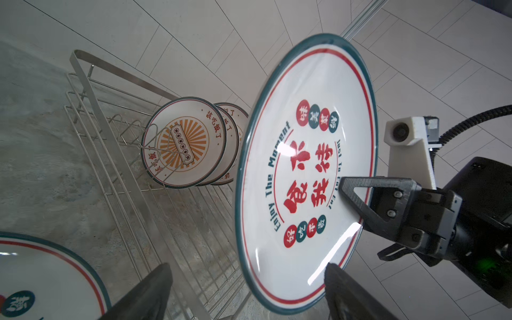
The plate seen at (x=187, y=126) sits 14.7 inches from the camera.
To center on the plate seen at (x=187, y=126), the arm must translate left.
